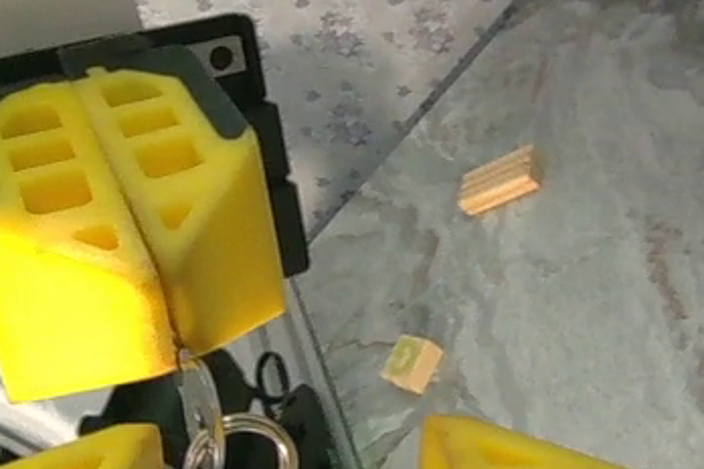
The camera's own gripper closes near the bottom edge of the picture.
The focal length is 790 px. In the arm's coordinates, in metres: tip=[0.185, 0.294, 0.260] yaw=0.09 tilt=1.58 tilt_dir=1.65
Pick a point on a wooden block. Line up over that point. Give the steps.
Wooden block: at (413, 360)
Going straight down, the gripper lands: below the image
Error right in the image: about -0.123 m
Error up in the image: about 0.319 m
Image right, in the arm's axes = (cos(yaw), sin(yaw)) = (cos(0.09), sin(0.09)) = (0.996, 0.090)
Image up, in the arm's axes = (-sin(yaw), cos(yaw)) = (-0.090, 0.996)
Move = error right * image right + error up * image up = -0.123 * (0.996, 0.090) + 0.319 * (-0.090, 0.996) = (-0.151, 0.307) m
Goal = tip + move = (0.185, 0.294) + (-0.151, 0.307) = (0.034, 0.601) m
Distance to move = sqrt((-0.151)^2 + 0.307^2) = 0.342 m
Lined up before the move (within 0.02 m)? 0.342 >= 0.02, so no
